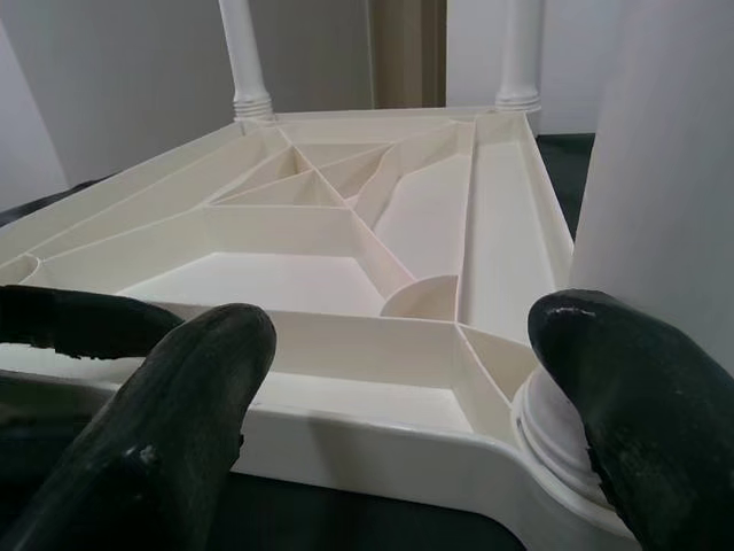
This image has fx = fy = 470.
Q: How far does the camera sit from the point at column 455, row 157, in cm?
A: 40.5 cm
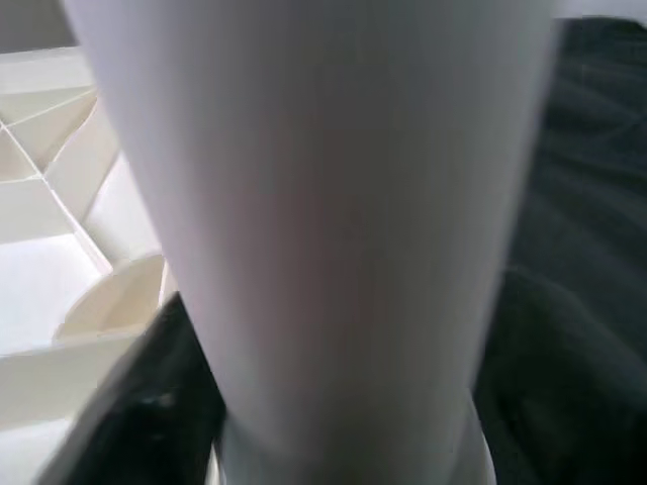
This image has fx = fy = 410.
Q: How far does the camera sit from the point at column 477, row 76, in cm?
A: 5.0 cm
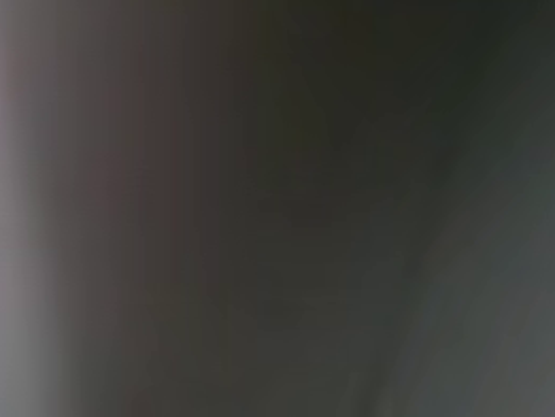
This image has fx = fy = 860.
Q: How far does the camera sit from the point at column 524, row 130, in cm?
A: 5.0 cm
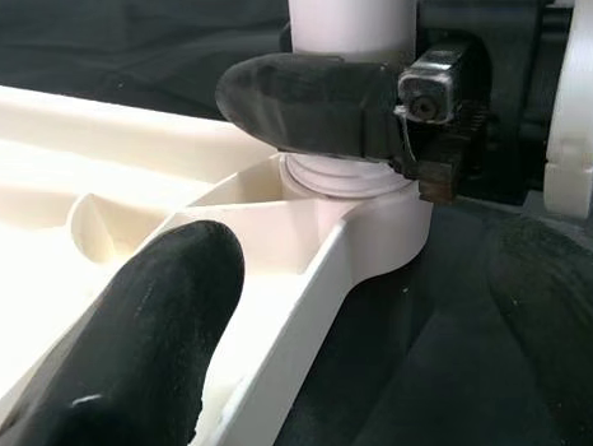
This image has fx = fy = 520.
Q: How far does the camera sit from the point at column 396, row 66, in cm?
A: 11.7 cm
